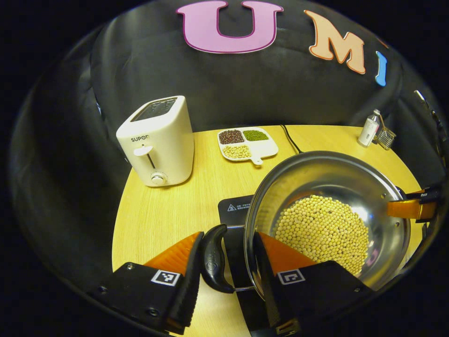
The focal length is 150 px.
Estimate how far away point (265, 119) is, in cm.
48.5
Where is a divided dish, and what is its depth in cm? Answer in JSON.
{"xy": [266, 149], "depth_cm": 38.2}
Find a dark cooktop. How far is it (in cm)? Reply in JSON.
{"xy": [233, 208], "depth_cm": 22.0}
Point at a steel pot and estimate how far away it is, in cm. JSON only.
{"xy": [327, 187], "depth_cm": 20.9}
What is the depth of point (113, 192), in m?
0.437
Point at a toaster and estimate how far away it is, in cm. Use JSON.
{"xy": [157, 140], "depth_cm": 22.5}
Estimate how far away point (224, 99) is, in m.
0.417
